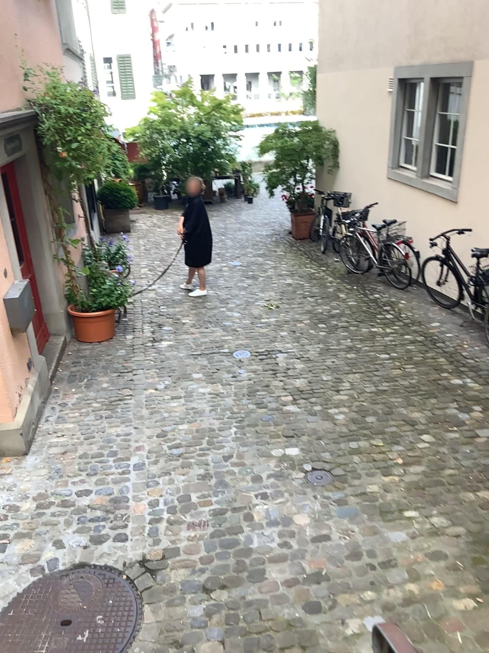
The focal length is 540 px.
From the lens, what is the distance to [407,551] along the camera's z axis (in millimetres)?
2961

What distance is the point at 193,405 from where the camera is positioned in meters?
4.55

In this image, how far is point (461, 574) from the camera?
111 inches

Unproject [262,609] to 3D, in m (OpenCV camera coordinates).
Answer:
(0.09, 1.42, 2.66)

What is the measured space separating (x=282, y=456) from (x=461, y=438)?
51.8 inches

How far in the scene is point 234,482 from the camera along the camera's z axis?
3584 mm

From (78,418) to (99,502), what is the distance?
1.09 meters

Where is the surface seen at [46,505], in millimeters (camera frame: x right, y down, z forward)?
(-1243, 1167, 3418)

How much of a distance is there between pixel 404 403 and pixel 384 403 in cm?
17

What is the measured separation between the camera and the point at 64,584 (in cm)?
287

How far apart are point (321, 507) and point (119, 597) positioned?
126 cm

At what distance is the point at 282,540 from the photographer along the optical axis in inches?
121

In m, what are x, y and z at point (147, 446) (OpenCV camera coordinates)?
(-0.70, 0.93, 4.00)

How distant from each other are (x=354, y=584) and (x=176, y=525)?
108cm

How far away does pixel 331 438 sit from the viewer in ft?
13.2

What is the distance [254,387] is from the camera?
4.83m

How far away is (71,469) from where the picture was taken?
375 centimetres
